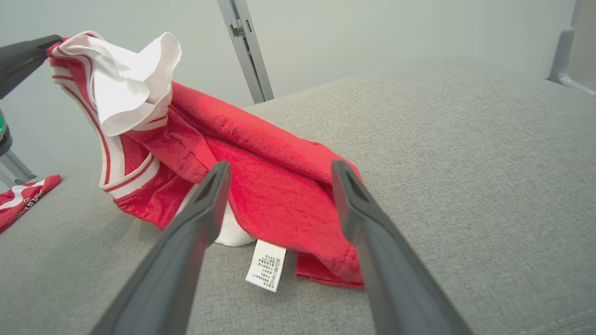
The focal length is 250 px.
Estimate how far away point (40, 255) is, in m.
0.314
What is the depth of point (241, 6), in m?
0.737
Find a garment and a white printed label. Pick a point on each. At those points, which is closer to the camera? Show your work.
Garment: at (192, 131), depth ≈ 23.7 cm
White printed label: at (263, 274), depth ≈ 19.8 cm
Comparison: 19.8 < 23.7
Closer: white printed label
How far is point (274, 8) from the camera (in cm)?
73.8
